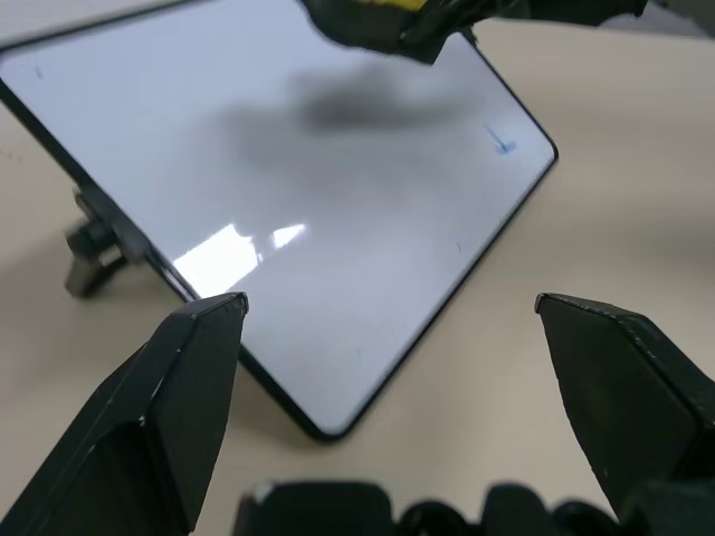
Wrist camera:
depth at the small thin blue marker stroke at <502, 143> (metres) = 0.271
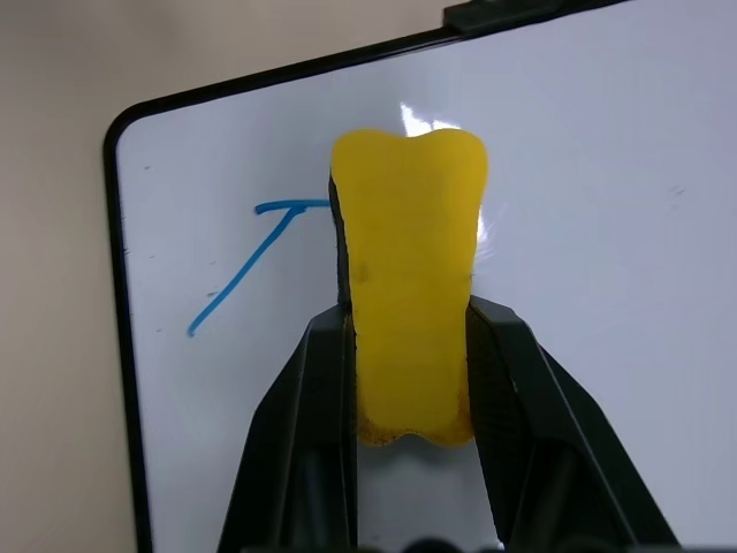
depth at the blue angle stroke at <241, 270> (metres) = 0.121
